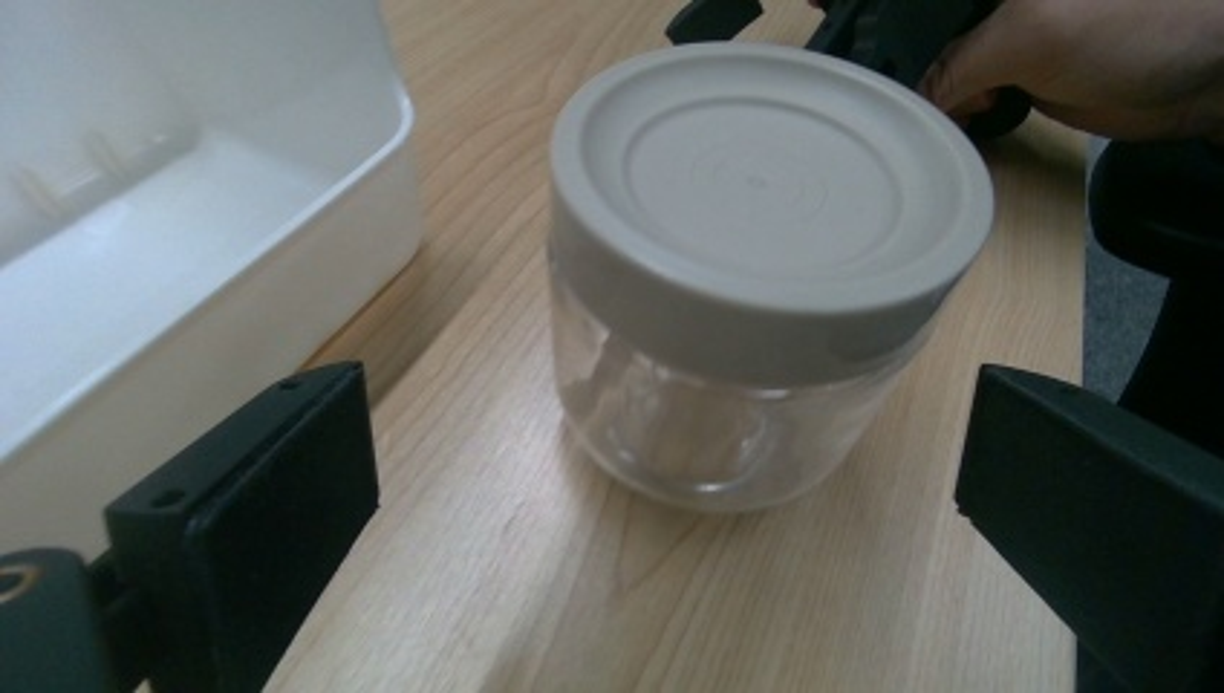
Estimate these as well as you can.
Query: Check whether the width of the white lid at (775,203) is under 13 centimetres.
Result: Yep
